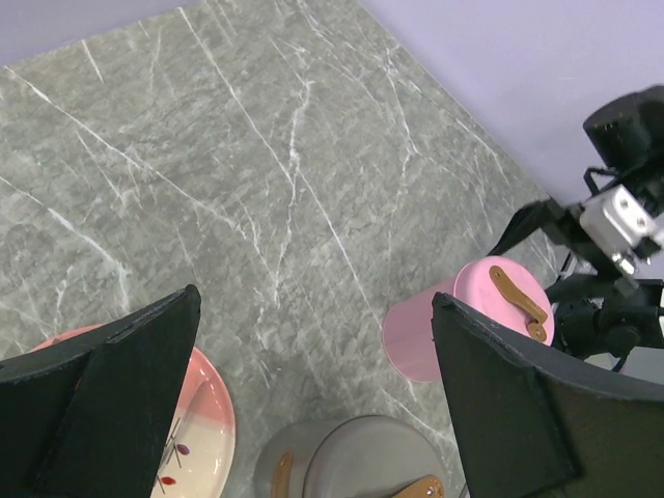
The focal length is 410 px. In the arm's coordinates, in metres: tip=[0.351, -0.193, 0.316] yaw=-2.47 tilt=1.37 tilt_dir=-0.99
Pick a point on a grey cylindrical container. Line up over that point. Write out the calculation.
Grey cylindrical container: pixel (363, 457)
Spot straight below the gripper: (210, 394)
Error right in the picture ≈ 0.089 m
Error up in the picture ≈ -0.053 m
Picture right, in the arm's axes = (cos(yaw), sin(yaw)) = (cos(-2.47), sin(-2.47)) = (-0.783, -0.622)
Picture up, in the arm's axes = (-sin(yaw), cos(yaw)) = (0.622, -0.783)
Move = error right × picture right + error up × picture up = 0.089 × (-0.783, -0.622) + (-0.053) × (0.622, -0.783) = (-0.103, -0.014) m
Goal = tip + move = (0.351, -0.193) + (-0.103, -0.014) = (0.248, -0.207) m
Length of the move = √((-0.103)² + (-0.014)²) = 0.104 m
Lined up before moving (within 0.02 m)? 0.104 ≥ 0.02, so no
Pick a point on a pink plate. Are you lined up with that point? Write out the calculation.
Pink plate: pixel (199, 450)
Spot straight below the gripper: (210, 394)
Error right in the picture ≈ -0.002 m
Error up in the picture ≈ -0.049 m
Picture right, in the arm's axes = (cos(yaw), sin(yaw)) = (cos(-2.47), sin(-2.47)) = (-0.783, -0.622)
Picture up, in the arm's axes = (-sin(yaw), cos(yaw)) = (0.622, -0.783)
Move = error right × picture right + error up × picture up = -0.002 × (-0.783, -0.622) + (-0.049) × (0.622, -0.783) = (-0.029, 0.040) m
Goal = tip + move = (0.351, -0.193) + (-0.029, 0.040) = (0.322, -0.153) m
Length of the move = √((-0.029)² + 0.040²) = 0.049 m
Lined up (within 0.02 m)? 0.049 ≥ 0.02, so no
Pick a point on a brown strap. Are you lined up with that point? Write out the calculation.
Brown strap: pixel (508, 289)
Spot straight below the gripper: (210, 394)
Error right in the picture ≈ 0.244 m
Error up in the picture ≈ 0.091 m
Picture right, in the arm's axes = (cos(yaw), sin(yaw)) = (cos(-2.47), sin(-2.47)) = (-0.783, -0.622)
Picture up, in the arm's axes = (-sin(yaw), cos(yaw)) = (0.622, -0.783)
Move = error right × picture right + error up × picture up = 0.244 × (-0.783, -0.622) + 0.091 × (0.622, -0.783) = (-0.134, -0.223) m
Goal = tip + move = (0.351, -0.193) + (-0.134, -0.223) = (0.217, -0.416) m
Length of the move = √((-0.134)² + (-0.223)²) = 0.260 m
Lined up (within 0.02 m)? 0.260 ≥ 0.02, so no
